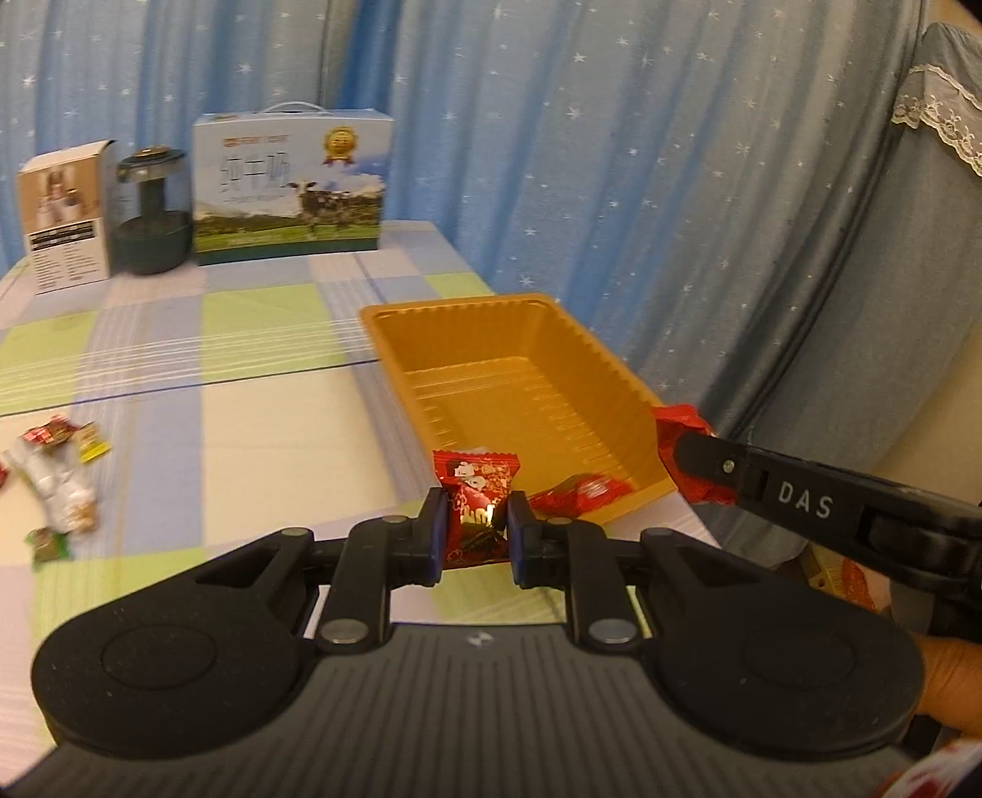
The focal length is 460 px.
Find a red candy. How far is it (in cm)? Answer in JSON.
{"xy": [475, 480], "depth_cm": 15.0}
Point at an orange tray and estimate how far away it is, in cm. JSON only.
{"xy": [492, 372], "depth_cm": 47.4}
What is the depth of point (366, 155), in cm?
55.3
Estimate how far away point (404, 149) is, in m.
0.73
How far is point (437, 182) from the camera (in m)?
0.80
